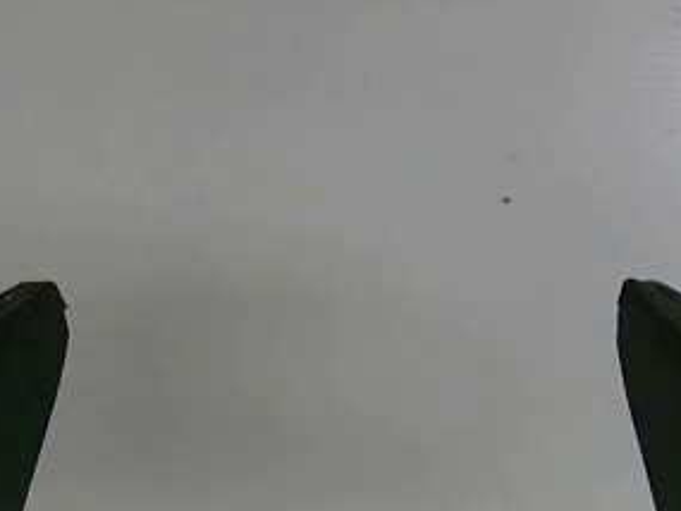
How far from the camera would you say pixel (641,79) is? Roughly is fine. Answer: 35 cm.
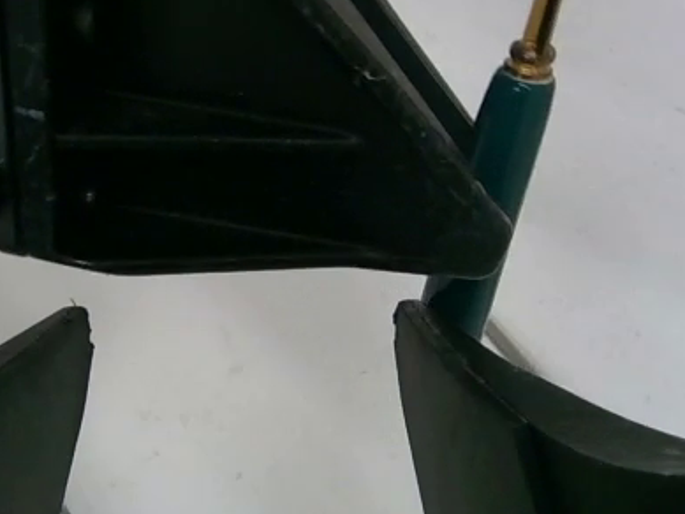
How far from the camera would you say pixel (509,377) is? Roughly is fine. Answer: 10 cm.
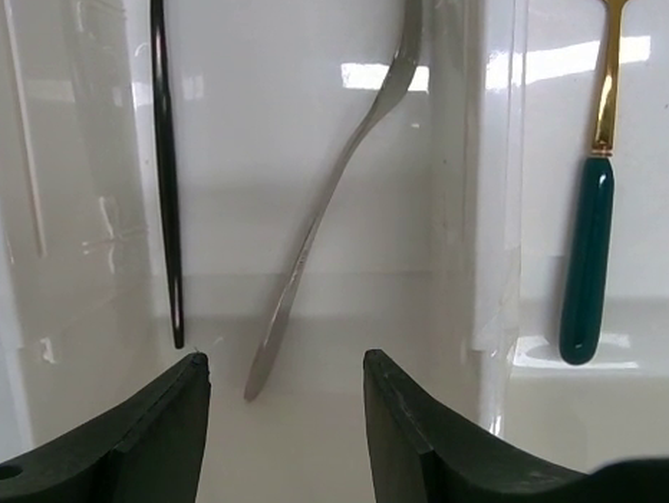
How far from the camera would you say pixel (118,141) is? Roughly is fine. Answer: 22 cm.
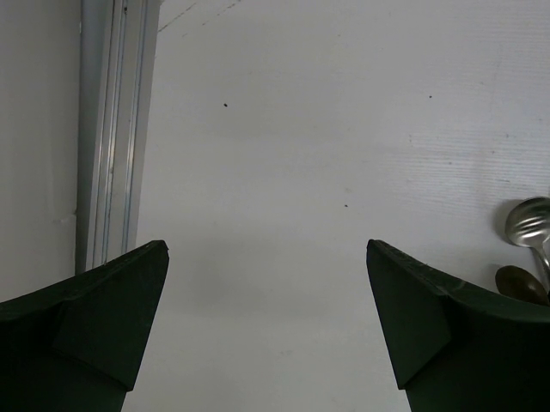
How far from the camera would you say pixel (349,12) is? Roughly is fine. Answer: 35 cm.
